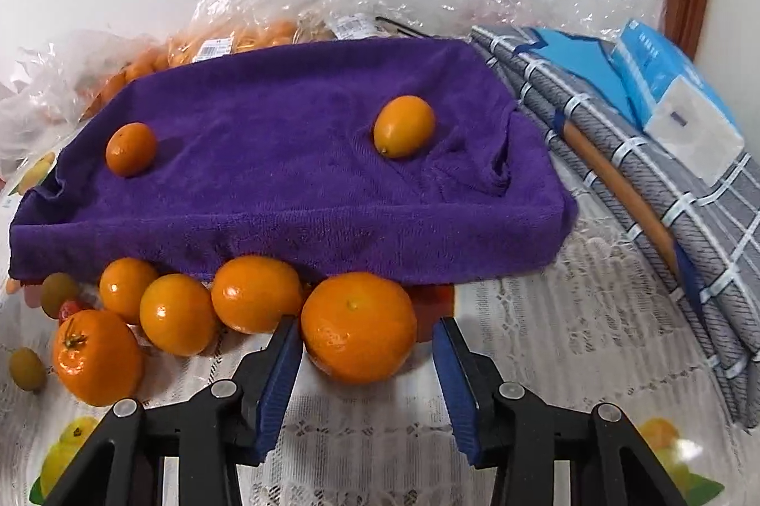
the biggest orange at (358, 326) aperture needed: 3.7 centimetres
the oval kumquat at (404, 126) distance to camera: 17.7 centimetres
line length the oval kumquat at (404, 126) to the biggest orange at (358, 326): 11.7 centimetres
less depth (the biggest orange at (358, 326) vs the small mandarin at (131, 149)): the biggest orange
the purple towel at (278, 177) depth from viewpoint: 18.9 centimetres
